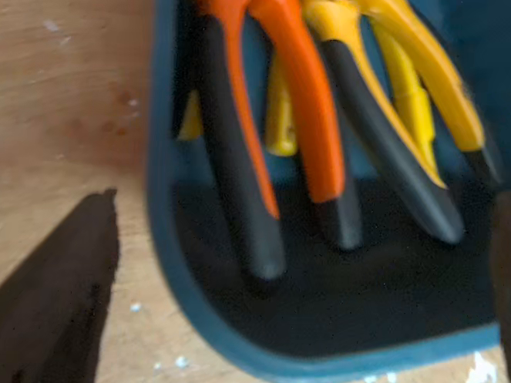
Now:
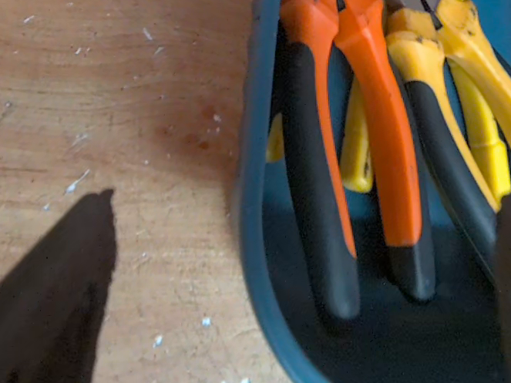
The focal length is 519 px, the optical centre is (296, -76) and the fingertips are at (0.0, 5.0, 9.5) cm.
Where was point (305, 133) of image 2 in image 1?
[219, 106]
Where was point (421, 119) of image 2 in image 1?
[339, 77]
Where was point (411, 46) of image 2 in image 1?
[325, 6]
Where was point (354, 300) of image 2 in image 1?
[278, 261]
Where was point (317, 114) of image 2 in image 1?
[230, 85]
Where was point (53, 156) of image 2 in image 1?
out of view
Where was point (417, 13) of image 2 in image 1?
out of view
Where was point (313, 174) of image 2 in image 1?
[230, 145]
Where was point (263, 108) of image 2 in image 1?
[166, 86]
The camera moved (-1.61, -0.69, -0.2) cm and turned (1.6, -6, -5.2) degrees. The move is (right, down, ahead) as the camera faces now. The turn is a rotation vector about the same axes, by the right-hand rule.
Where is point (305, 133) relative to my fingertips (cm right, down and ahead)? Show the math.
Match in image 1: (219, 106)
Lens distortion: small
Without the rotation = (219, 106) rotated by (-1.6, 6, 5.2) degrees = (257, 115)
Disparity in x = 257 - 305 = -48 px
Pixels from centre = 257 - 296 = -39 px
Depth = (focal length · move right - pixels from centre · move ahead) / disparity = (519 · (-1.61) - (-39) · (-0.2)) / (-48) = (-835.59 - 7.8) / (-48) = -843.39 / (-48) = 17.6 cm
Right of the camera ≈ 0.3 cm
Down from the camera ≈ 6.7 cm
From the fingertips = (right, down, depth) - fingertips = (0.3, 6.7, 17.6) - (0.0, 5.0, 9.5) = (0.3, 1.7, 8.1) cm
Is that point where the fingertips would close? no
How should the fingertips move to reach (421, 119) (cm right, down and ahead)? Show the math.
Match in image 1: (339, 77)
Lens distortion: small
Without the rotation = (339, 77) rotated by (-1.6, 6, 5.2) degrees = (380, 101)
Disparity in x = 380 - 421 = -41 px
Pixels from centre = 380 - 296 = 84 px
Depth = (focal length · move right - pixels from centre · move ahead) / disparity = (519 · (-1.61) - 84 · (-0.2)) / (-41) = (-835.59 - (-16.8)) / (-41) = -818.79 / (-41) = 20.0 cm
Right of the camera ≈ 4.8 cm
Down from the camera ≈ 7.1 cm
From the fingertips = (right, down, depth) - fingertips = (4.8, 7.1, 20.0) - (0.0, 5.0, 9.5) = (4.8, 2.1, 10.5) cm
Is that point where the fingertips would close? no
